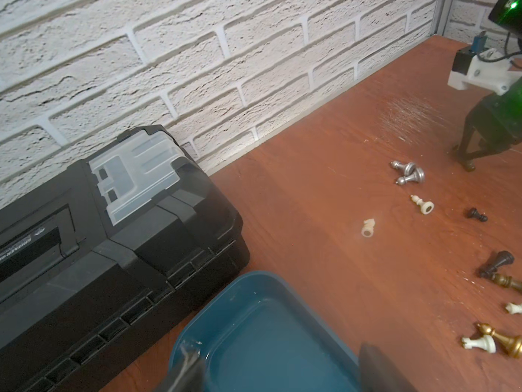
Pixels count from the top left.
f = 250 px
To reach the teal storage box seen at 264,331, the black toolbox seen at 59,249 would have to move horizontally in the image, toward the right.
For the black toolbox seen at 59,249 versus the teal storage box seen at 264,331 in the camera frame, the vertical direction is up.
